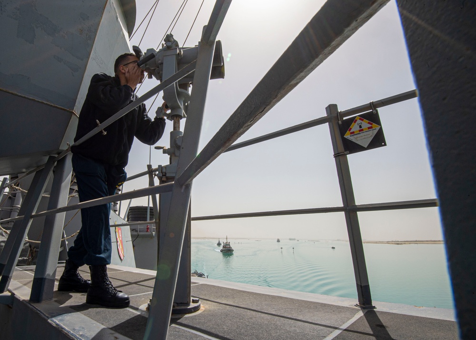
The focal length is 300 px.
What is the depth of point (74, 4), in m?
2.236
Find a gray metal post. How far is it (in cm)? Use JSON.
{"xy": [350, 214], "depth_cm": 179.7}
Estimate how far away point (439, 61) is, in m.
0.539
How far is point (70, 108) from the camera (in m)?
2.252
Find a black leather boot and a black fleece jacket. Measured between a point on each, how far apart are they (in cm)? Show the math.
Black leather boot: at (104, 290), depth: about 179.6 cm
Black fleece jacket: at (119, 129), depth: about 213.0 cm
Difference across the image: about 102.1 cm
Depth difference = 213.0 - 179.6 = 33.4 cm
Total distance = sqrt(difference across the image^2 + depth difference^2) = sqrt(102.1^2 + 33.4^2) = 107.4 cm
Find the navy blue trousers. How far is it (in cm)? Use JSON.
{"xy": [96, 215], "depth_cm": 191.2}
